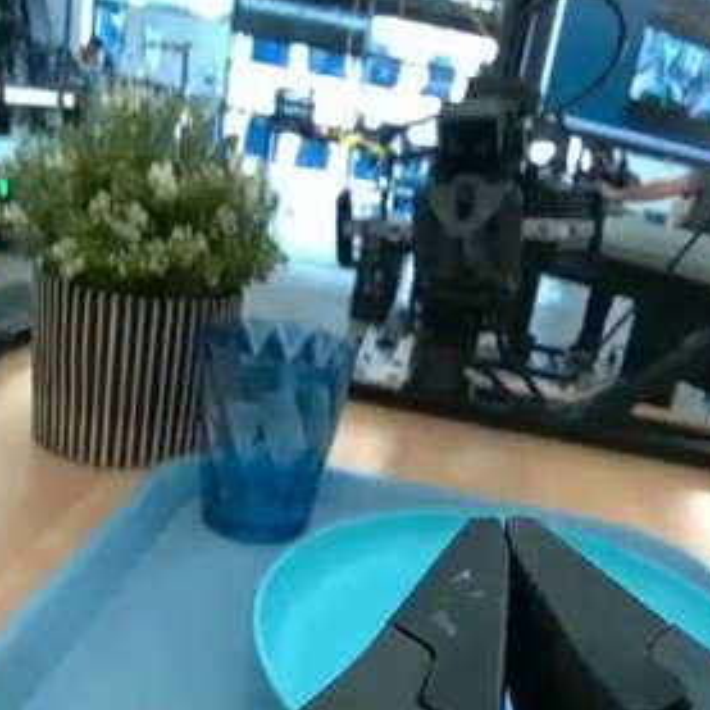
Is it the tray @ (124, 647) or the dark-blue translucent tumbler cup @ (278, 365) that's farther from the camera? The dark-blue translucent tumbler cup
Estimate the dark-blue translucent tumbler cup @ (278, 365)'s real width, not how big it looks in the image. 7 cm
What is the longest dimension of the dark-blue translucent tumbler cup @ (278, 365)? 13 cm
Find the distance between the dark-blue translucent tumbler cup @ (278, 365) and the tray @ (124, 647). 16 cm
